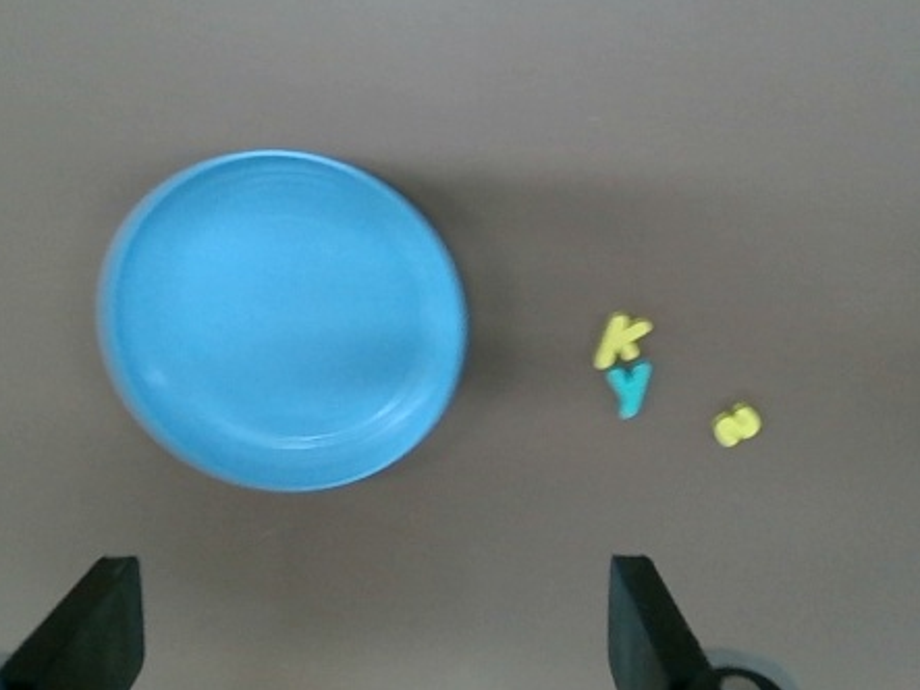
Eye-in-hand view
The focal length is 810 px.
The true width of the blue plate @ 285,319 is 20 centimeters.
